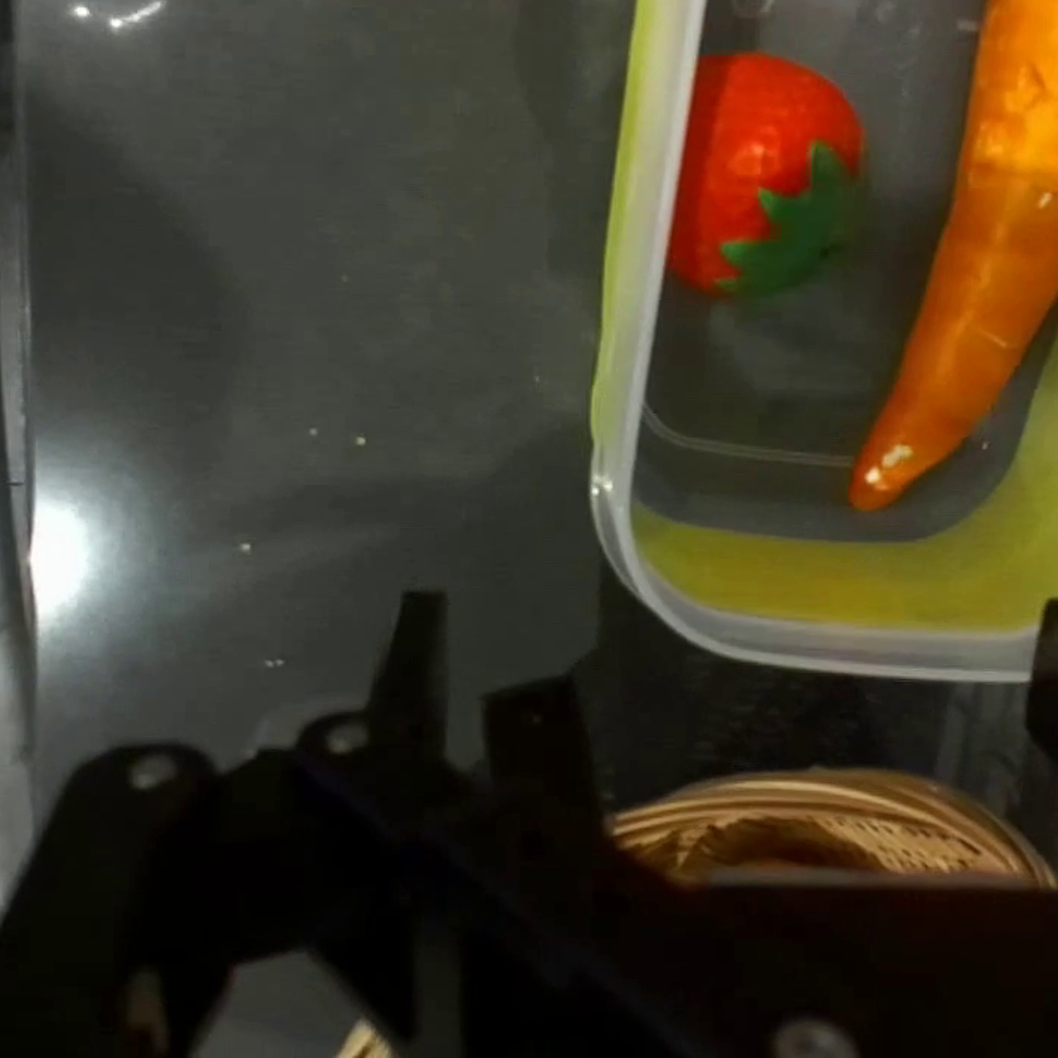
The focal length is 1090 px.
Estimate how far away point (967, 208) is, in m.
0.218
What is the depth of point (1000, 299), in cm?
21.9
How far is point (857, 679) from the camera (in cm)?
28.3
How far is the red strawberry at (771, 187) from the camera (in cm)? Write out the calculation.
Real size ≈ 4.1 cm
Endpoints: (754, 296), (791, 61)
Size in the image = √((791 − 754)² + (296 − 61)²) = 238 px
Distance from the camera = focal length × real size ÷ size in the image = 1090 × 4.1 ÷ 238 = 18.8 cm
